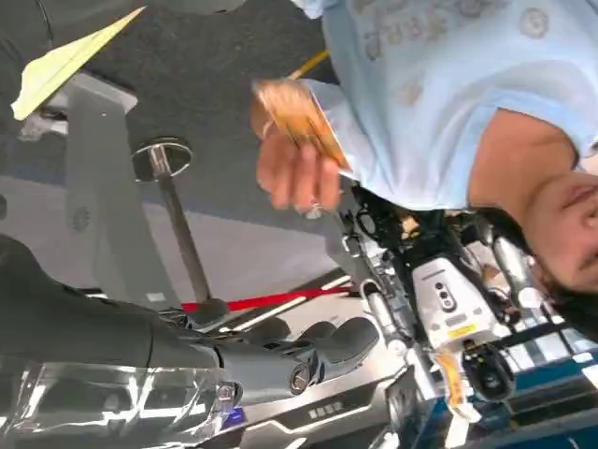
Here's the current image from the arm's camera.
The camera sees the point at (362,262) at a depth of 195.6 cm.
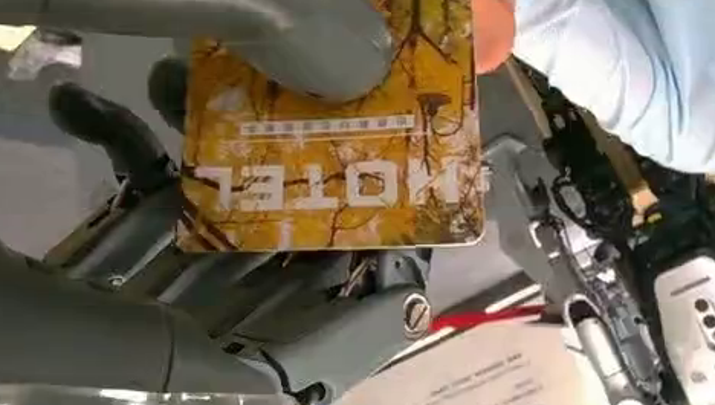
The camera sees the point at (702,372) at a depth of 157.6 cm.
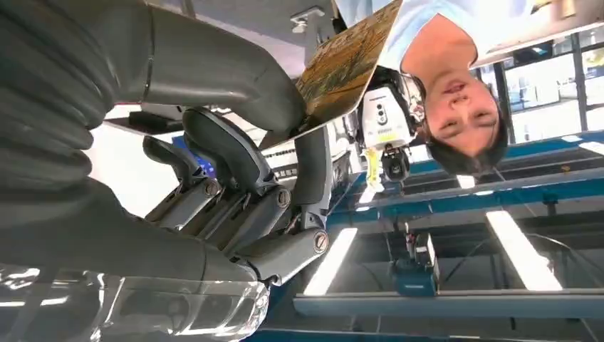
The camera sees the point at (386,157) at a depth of 206.5 cm.
